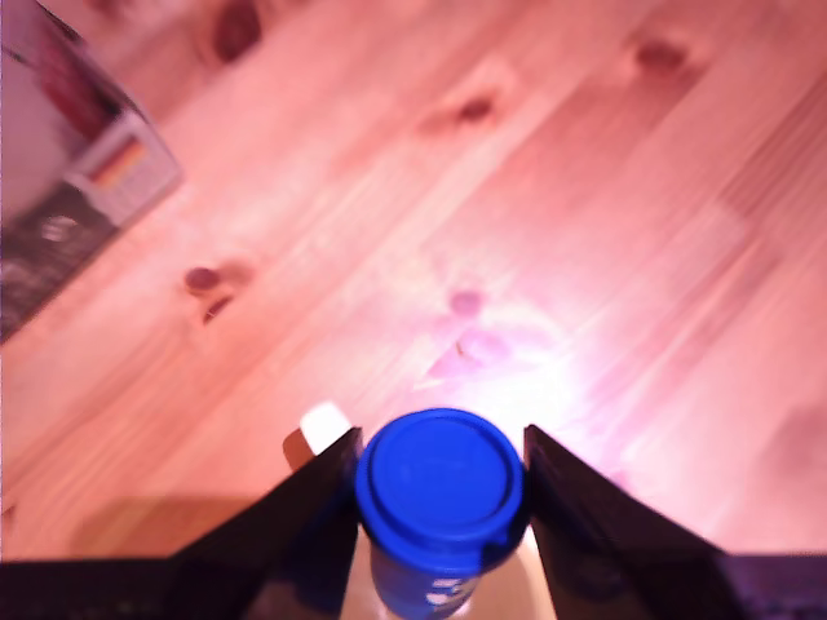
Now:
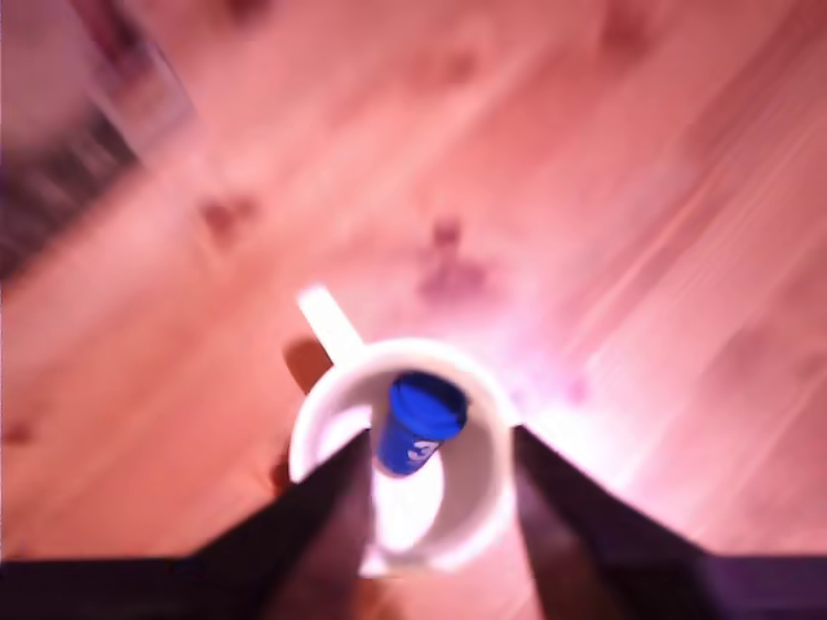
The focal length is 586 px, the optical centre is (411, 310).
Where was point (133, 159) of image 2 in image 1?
[114, 232]
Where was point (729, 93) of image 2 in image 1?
[781, 134]
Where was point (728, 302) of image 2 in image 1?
[781, 380]
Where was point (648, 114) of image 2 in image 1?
[689, 160]
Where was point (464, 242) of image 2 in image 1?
[484, 313]
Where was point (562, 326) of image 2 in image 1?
[596, 409]
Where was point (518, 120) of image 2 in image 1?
[543, 170]
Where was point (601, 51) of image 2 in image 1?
[636, 86]
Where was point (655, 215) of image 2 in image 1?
[699, 278]
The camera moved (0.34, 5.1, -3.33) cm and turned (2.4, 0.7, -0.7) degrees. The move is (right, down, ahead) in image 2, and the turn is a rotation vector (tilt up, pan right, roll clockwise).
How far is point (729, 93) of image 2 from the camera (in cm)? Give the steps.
Match in image 1: (781, 134)
Lens distortion: small
Without the rotation = (781, 134) rotated by (-2.4, -0.7, 0.7) degrees = (769, 166)
Disparity in y = 166 - 93 = 73 px
Pixels from centre = 166 - 310 = -144 px
Depth = (focal length * move down - pixels from centre * move ahead) / disparity = (586 * 5.1 - (-144) * (-3.33)) / 73 = (2988.6 - 479.52) / 73 = 2509.08 / 73 = 34.4 cm
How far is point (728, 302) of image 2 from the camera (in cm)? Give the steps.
Match in image 1: (781, 380)
Lens distortion: small
Without the rotation = (781, 380) rotated by (-2.4, -0.7, 0.7) degrees = (772, 409)
Disparity in y = 409 - 302 = 107 px
Pixels from centre = 409 - 310 = 99 px
Depth = (focal length * move down - pixels from centre * move ahead) / disparity = (586 * 5.1 - 99 * (-3.33)) / 107 = (2988.6 - (-329.67)) / 107 = 3318.27 / 107 = 31.0 cm
